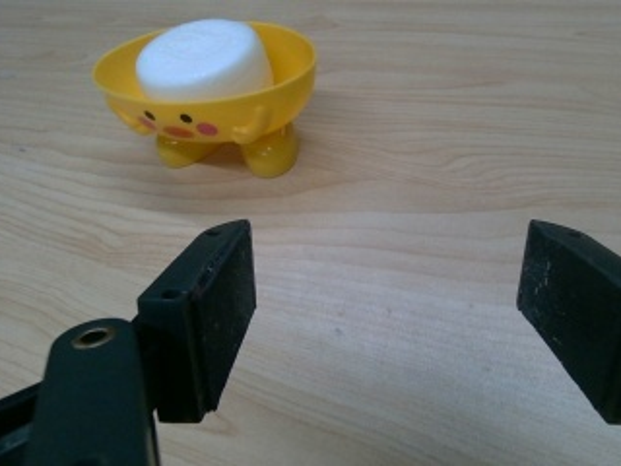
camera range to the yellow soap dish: 20.0 cm.
